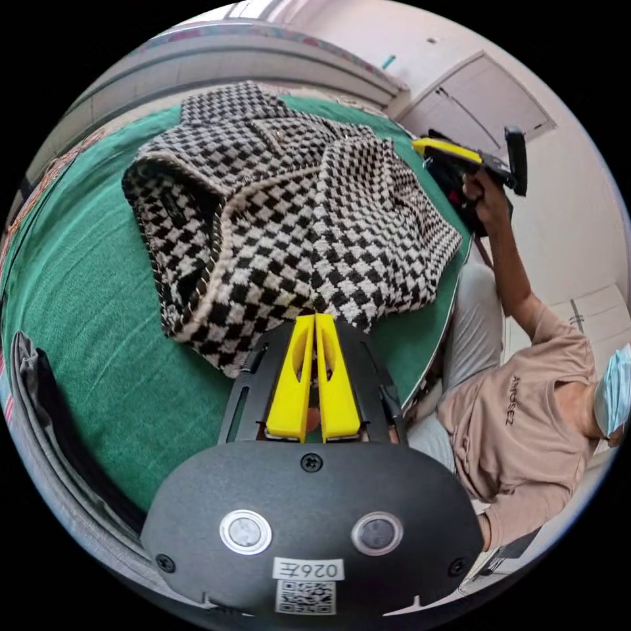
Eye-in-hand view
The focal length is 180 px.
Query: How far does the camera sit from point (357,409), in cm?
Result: Approx. 6.9 cm
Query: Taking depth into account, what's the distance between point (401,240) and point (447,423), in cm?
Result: Approx. 48.0 cm
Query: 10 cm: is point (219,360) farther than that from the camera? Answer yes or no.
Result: Yes
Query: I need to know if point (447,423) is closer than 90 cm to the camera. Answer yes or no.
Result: Yes
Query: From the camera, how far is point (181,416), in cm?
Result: Approx. 13.8 cm
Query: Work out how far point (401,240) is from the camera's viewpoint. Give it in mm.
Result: Approx. 274 mm
